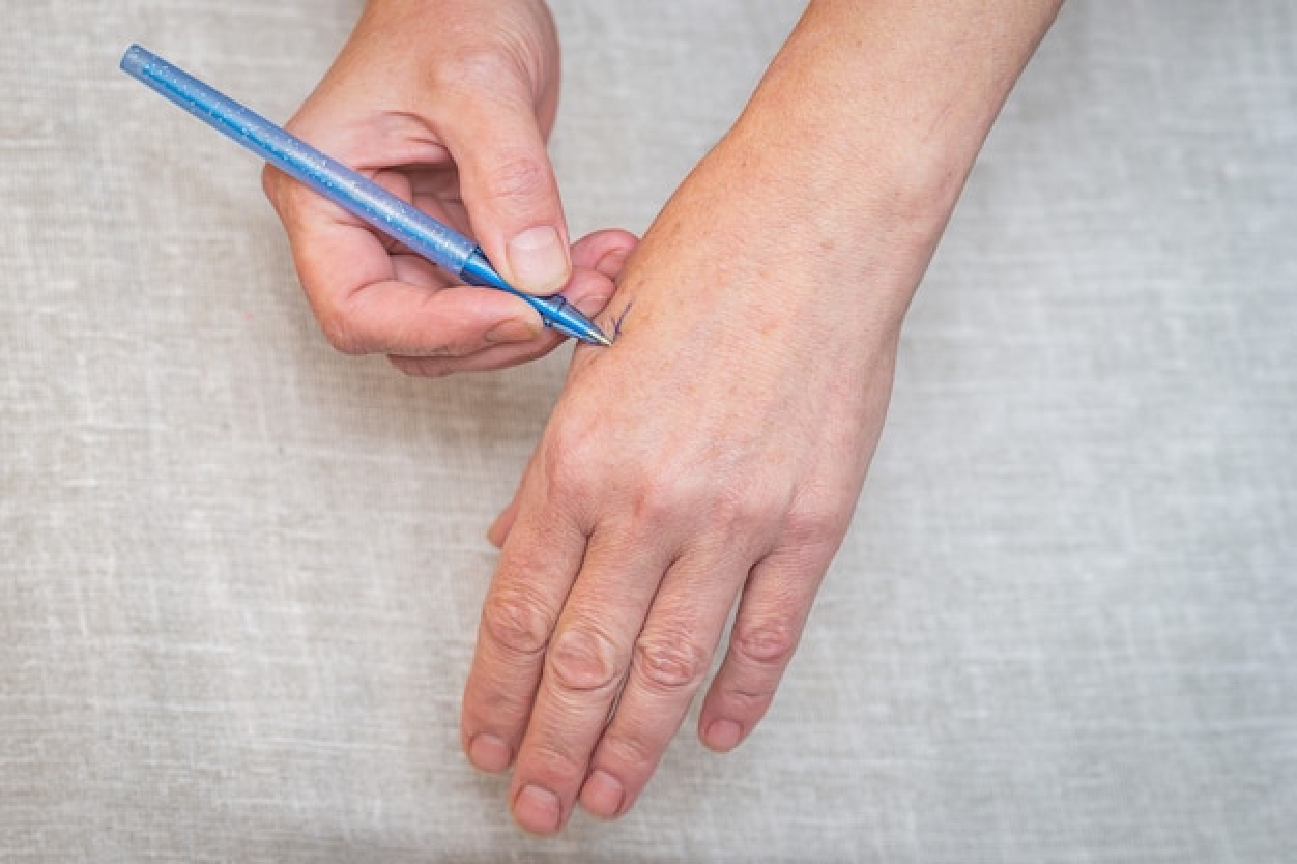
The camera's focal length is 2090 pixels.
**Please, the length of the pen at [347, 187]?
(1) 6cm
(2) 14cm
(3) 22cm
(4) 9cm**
2

